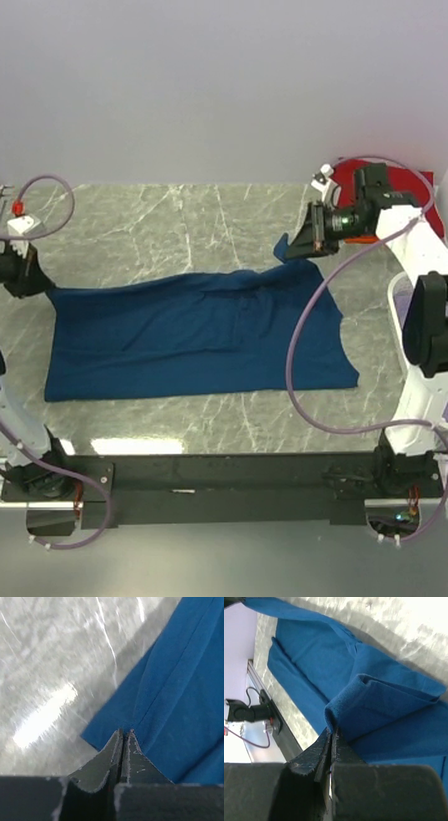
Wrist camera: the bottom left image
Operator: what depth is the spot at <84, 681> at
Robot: 0.249 meters
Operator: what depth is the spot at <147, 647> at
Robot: 0.258 meters
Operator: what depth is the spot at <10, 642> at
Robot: 0.240 meters
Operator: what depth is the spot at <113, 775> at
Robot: 0.083 meters
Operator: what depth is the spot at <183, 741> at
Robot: 0.259 meters
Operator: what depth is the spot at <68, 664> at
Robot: 0.247 meters
